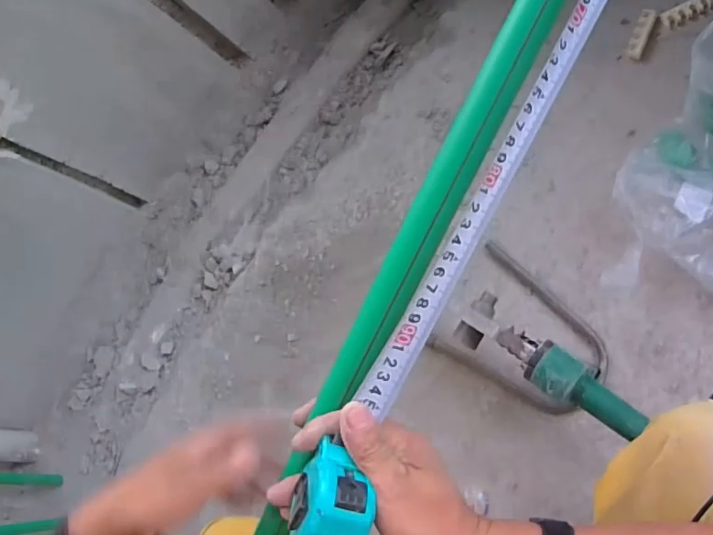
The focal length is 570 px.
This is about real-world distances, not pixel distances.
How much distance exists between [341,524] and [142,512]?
0.152 meters

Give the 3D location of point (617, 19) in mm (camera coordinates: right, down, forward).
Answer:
(406, -398, 763)

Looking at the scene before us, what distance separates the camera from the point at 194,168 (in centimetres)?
114.1

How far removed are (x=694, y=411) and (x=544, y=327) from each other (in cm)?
34.7

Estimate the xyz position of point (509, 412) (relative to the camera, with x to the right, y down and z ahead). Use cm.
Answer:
(20.3, 19.4, 71.7)

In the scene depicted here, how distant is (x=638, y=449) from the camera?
0.378 m

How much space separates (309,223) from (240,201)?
21.3 centimetres

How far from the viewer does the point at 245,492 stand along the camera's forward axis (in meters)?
0.431

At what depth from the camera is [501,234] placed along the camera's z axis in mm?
774

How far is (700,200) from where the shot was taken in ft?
1.931

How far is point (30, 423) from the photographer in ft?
3.805

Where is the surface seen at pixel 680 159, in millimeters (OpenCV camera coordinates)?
(401, -138, 610)

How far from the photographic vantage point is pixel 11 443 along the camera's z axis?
1.062 metres

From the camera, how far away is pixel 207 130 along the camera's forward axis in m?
1.124

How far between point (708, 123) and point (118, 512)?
740 mm

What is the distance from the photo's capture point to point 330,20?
1.109m
